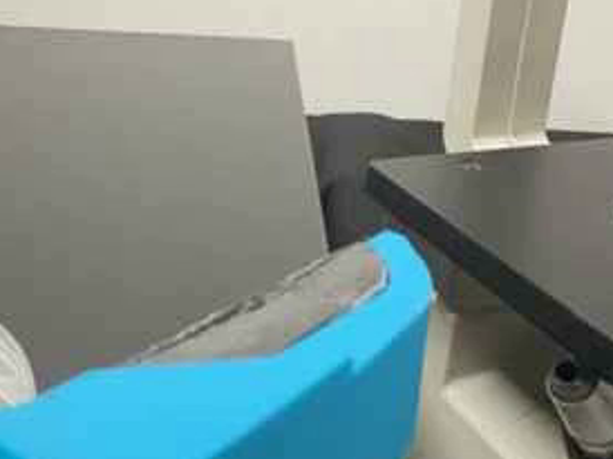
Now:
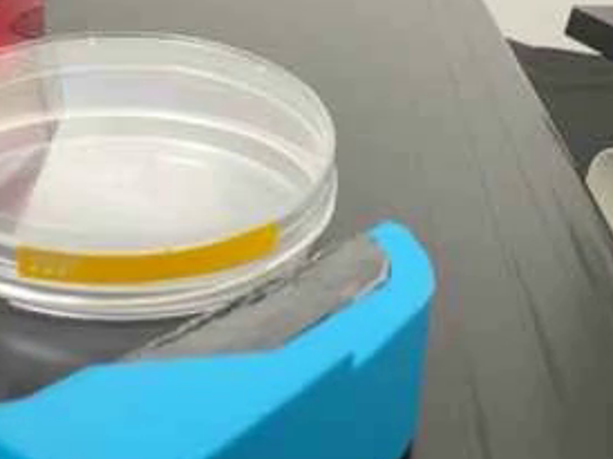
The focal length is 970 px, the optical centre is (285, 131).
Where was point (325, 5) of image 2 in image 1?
[135, 154]
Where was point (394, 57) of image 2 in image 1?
[191, 224]
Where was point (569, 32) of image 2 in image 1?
[366, 190]
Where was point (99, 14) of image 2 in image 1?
out of view
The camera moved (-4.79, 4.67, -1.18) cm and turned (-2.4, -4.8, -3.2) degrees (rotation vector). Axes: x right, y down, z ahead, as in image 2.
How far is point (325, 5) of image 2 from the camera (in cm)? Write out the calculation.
Match in image 1: (135, 154)
Lens distortion: small
Without the rotation = (135, 154) rotated by (2.4, 4.8, 3.2) degrees = (217, 107)
Parallax in x = 217 - 325 = -108 px
Pixels from centre = 217 - 285 = -68 px
Depth = (focal length · move right - pixels from centre · move ahead) / parallax = (970 · (-4.79) - (-68) · (-1.18)) / (-108) = (-4646.3 - 80.24) / (-108) = -4726.54 / (-108) = 43.8 cm
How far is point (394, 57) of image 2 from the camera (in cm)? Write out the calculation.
Match in image 1: (191, 224)
Lens distortion: small
Without the rotation = (191, 224) rotated by (2.4, 4.8, 3.2) degrees = (269, 180)
Parallax in x = 269 - 394 = -125 px
Pixels from centre = 269 - 285 = -16 px
Depth = (focal length · move right - pixels from centre · move ahead) / parallax = (970 · (-4.79) - (-16) · (-1.18)) / (-125) = (-4646.3 - 18.88) / (-125) = -4665.18 / (-125) = 37.3 cm
